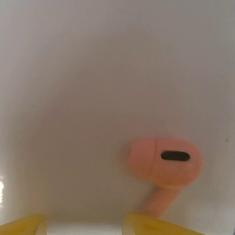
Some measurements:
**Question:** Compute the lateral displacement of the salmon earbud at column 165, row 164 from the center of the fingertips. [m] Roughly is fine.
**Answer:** right by 0.03 m

